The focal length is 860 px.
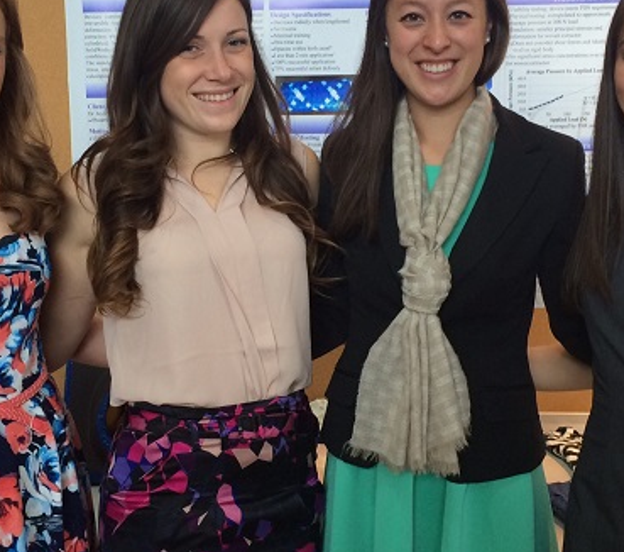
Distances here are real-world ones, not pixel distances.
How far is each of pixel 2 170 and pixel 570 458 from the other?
174cm

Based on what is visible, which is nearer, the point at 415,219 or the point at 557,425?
the point at 415,219

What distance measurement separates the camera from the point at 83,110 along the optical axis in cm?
275

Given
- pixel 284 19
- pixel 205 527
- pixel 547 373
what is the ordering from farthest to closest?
1. pixel 284 19
2. pixel 547 373
3. pixel 205 527

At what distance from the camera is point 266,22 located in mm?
2688

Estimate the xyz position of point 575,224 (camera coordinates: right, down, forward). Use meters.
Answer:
(0.47, -0.09, 1.54)

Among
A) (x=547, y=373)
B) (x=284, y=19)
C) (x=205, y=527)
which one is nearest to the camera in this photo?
(x=205, y=527)

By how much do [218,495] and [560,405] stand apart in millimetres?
1948

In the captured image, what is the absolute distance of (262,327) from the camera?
57.6 inches

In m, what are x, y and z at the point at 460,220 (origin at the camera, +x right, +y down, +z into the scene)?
(0.26, -0.09, 1.48)

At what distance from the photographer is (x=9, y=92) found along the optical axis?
4.99 ft

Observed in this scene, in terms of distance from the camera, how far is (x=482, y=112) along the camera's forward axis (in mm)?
1514

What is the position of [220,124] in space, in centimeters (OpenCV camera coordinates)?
(-16, -26, 147)

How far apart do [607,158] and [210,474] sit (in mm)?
827

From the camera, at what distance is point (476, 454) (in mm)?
1461

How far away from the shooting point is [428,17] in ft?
4.86

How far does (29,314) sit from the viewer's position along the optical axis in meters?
1.42

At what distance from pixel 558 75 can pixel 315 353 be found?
4.56 ft

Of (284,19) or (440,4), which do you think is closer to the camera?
(440,4)

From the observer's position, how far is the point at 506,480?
148 cm

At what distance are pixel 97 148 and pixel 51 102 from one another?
1.35 m

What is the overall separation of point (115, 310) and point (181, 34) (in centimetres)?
47

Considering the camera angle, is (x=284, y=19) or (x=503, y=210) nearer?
(x=503, y=210)
